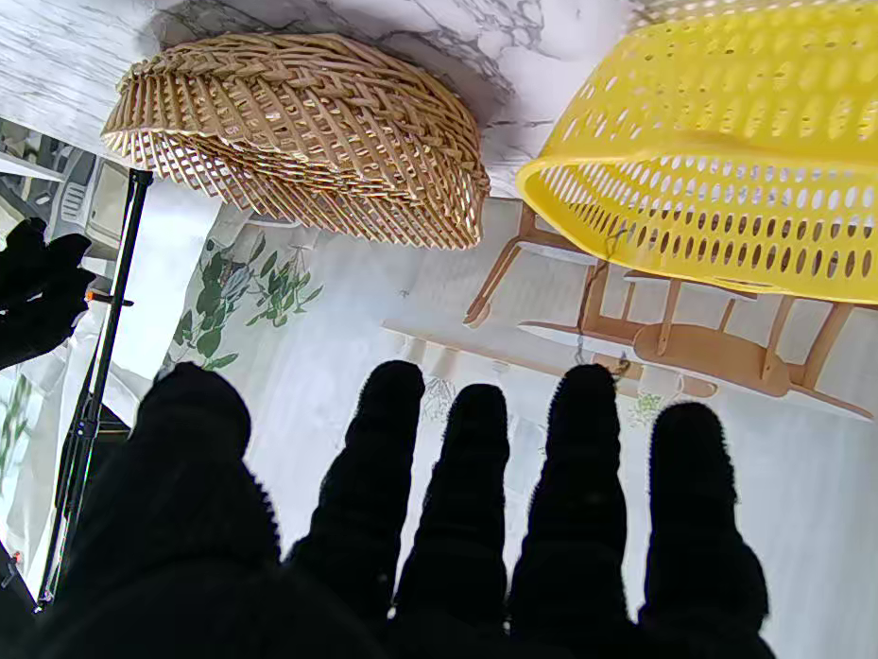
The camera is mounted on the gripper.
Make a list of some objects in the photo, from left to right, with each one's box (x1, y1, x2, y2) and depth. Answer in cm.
black tripod stand: [36, 169, 153, 612]; 128.2 cm
brown wicker basket: [103, 34, 489, 249]; 26.2 cm
wooden chair: [463, 203, 597, 328]; 77.2 cm
wooden chair: [519, 267, 873, 421]; 62.6 cm

